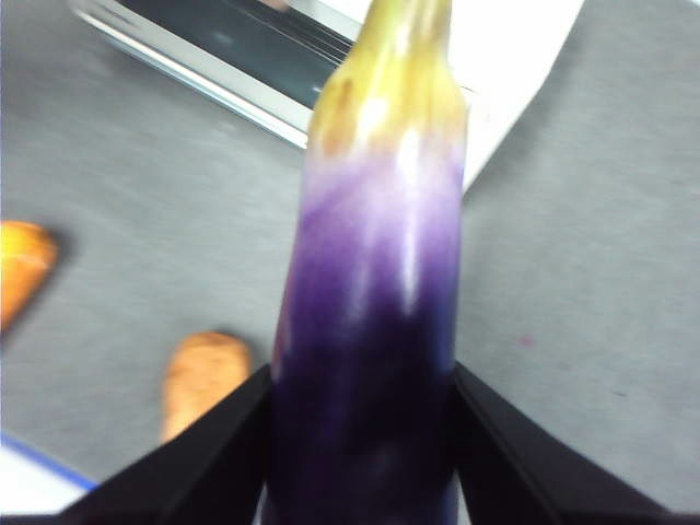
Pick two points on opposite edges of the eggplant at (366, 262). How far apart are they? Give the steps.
True size ≈ 3.3 cm
Opposite edges: (291, 260), (458, 265)
Size in the image = √((458 − 291)² + (265 − 260)²) = 167 px
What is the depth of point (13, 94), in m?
0.431
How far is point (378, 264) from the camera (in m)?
0.089
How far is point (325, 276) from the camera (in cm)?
9.1
